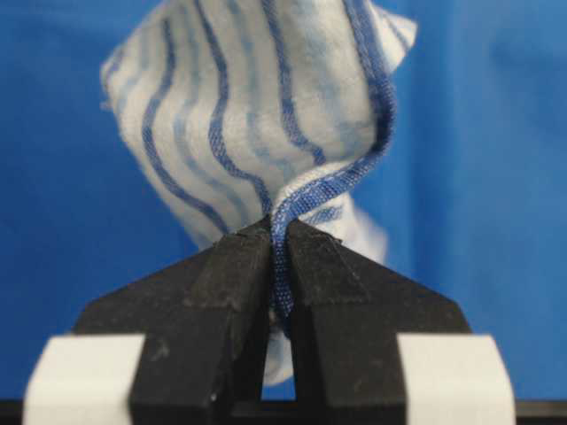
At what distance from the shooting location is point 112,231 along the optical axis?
348mm

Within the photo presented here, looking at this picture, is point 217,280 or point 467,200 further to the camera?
point 467,200

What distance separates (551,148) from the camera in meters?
0.380

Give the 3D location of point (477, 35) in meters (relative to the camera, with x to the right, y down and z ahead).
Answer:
(0.143, -0.121, 0.396)

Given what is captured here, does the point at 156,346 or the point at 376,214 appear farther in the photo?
the point at 376,214

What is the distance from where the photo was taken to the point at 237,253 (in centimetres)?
12.2

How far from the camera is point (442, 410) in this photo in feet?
0.232

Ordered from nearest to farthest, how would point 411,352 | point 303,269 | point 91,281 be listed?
1. point 411,352
2. point 303,269
3. point 91,281

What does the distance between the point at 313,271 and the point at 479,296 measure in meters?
0.273

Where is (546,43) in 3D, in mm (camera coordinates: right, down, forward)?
(194, -117, 398)

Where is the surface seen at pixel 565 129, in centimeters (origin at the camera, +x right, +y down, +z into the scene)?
(20.0, -5.4, 38.4)

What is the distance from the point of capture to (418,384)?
7.3 cm

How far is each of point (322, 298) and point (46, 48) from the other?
34.8 cm

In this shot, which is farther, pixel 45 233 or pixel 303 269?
pixel 45 233

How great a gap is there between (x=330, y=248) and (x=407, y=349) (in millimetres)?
48

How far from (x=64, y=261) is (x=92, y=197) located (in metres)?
0.043

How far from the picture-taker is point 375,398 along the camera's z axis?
0.073 m

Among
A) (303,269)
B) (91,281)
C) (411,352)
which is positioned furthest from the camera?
(91,281)

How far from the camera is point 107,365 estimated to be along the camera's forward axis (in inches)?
2.98

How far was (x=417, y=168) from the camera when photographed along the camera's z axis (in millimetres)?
369

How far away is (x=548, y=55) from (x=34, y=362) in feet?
1.288

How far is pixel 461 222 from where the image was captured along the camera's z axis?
362 mm

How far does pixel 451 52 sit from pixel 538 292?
17.2 centimetres
